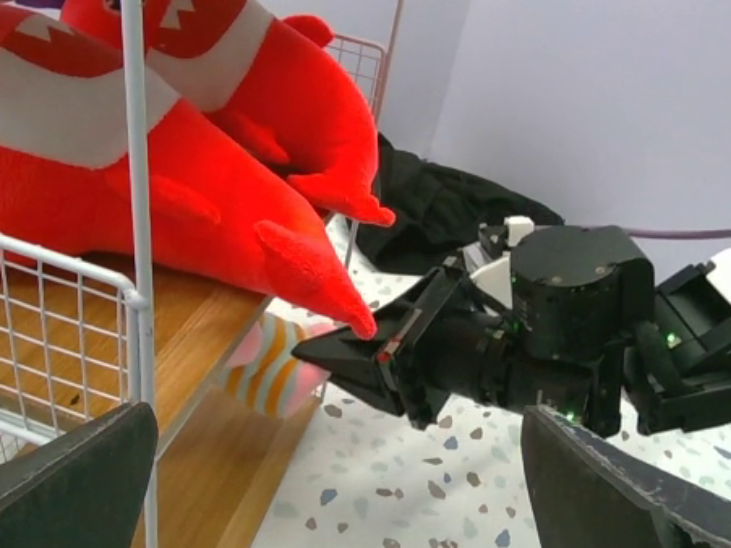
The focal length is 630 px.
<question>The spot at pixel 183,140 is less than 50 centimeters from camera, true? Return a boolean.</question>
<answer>true</answer>
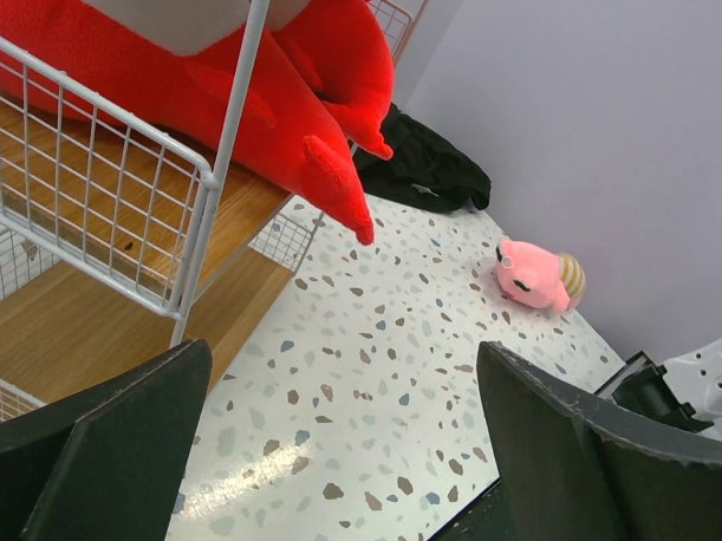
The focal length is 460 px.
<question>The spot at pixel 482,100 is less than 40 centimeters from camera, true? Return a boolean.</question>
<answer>false</answer>
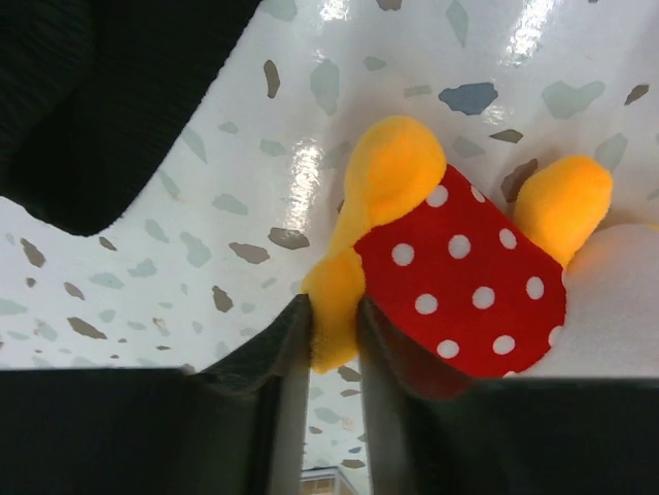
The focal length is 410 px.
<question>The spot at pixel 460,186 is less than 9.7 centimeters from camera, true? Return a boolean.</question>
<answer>false</answer>
